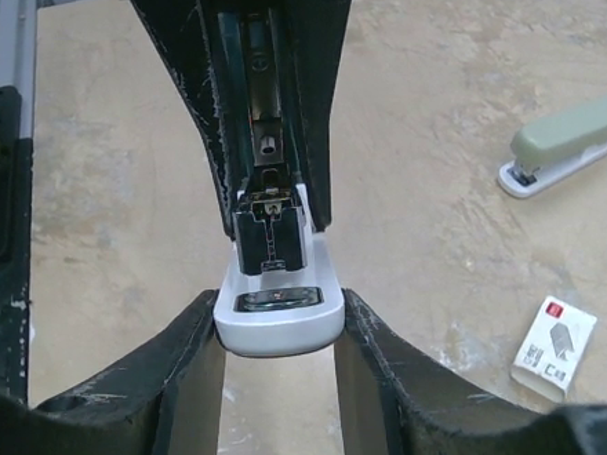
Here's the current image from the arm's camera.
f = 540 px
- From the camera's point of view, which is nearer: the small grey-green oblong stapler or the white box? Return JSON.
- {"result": "white box"}
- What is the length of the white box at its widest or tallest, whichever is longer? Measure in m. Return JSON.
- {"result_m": 0.057}
